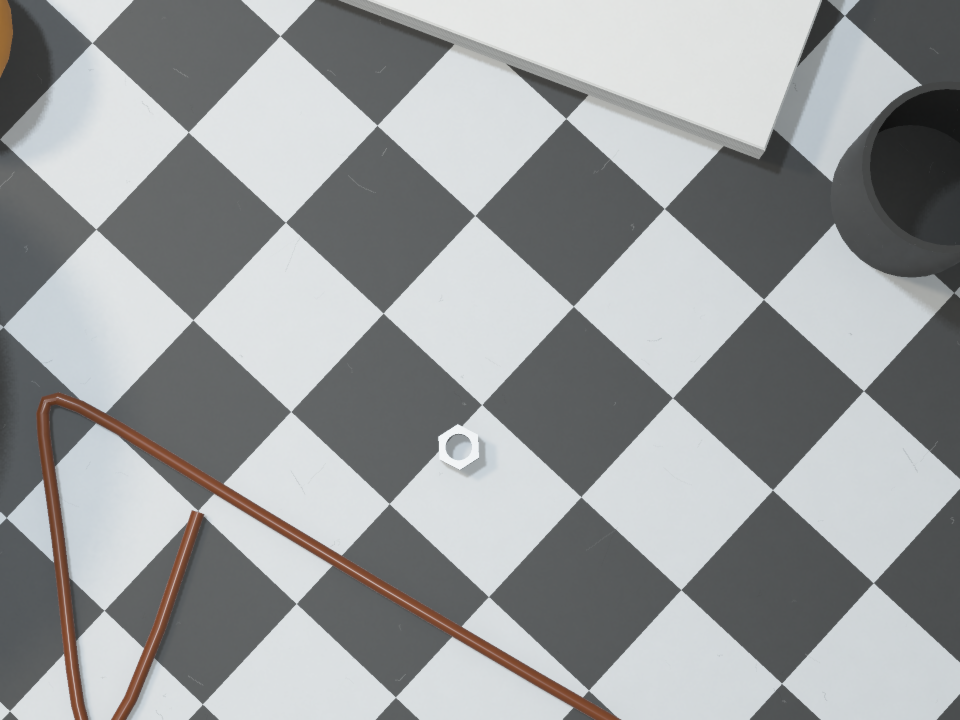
Pixel (185, 387) sits 879 mm from the camera.
From the lens, the nut at (452, 433) is about 868 mm away.
The distance from the camera to pixel (418, 134) comes out to 887 mm.
The vector from the nut at (452, 433) to pixel (418, 134) has a length of 126 mm.
The camera sees pixel (924, 166) at a depth of 881 mm.
Pixel (639, 574) appears at a camera distance of 871 mm.
